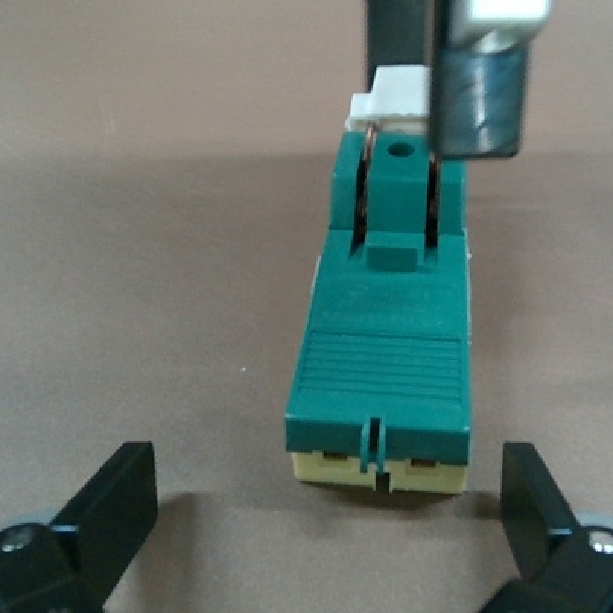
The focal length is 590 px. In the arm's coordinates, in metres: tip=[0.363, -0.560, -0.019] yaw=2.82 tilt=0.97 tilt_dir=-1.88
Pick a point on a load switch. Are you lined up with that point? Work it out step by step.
Load switch: pixel (385, 324)
Where the gripper would land, going straight down: (328, 477)
Gap right in the picture ≈ 0.016 m
Gap up in the picture ≈ 0.021 m
Picture right, in the arm's axes = (cos(yaw), sin(yaw)) = (cos(2.82), sin(2.82)) = (-0.949, 0.316)
Picture up, in the arm's axes = (-sin(yaw), cos(yaw)) = (-0.316, -0.949)
Move = gap right * picture right + gap up * picture up = 0.016 * (-0.949, 0.316) + 0.021 * (-0.316, -0.949) = (-0.022, -0.015) m
New position = tip + move = (0.363, -0.560) + (-0.022, -0.015) = (0.341, -0.575) m
Distance to move = sqrt((-0.022)^2 + (-0.015)^2) = 0.027 m
Lined up (within 0.02 m)? 0.027 >= 0.02, so no
